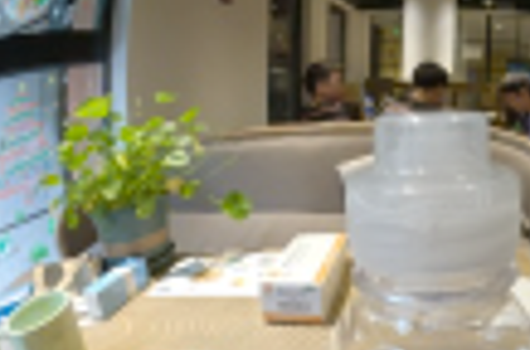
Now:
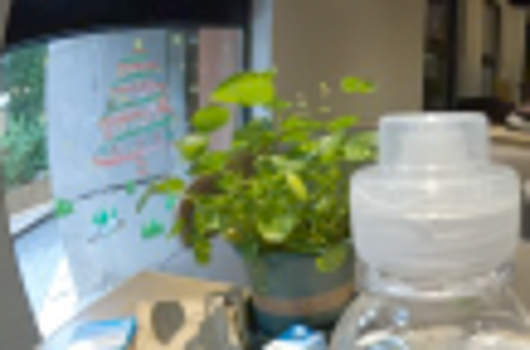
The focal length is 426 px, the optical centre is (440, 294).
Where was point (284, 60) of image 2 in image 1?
[138, 90]
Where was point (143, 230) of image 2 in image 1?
[32, 254]
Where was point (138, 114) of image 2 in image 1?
[23, 150]
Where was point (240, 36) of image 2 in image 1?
[101, 71]
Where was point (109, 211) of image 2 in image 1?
[6, 239]
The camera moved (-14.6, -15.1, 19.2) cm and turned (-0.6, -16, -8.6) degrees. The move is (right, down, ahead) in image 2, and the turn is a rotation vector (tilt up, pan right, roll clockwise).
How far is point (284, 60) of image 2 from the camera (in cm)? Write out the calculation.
Match in image 1: (138, 90)
Lens distortion: too large to triangulate
Depth by eye ≈ 158.4 cm
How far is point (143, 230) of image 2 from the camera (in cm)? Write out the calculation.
Match in image 1: (32, 254)
Lens distortion: too large to triangulate
Depth by eye ≈ 121.3 cm
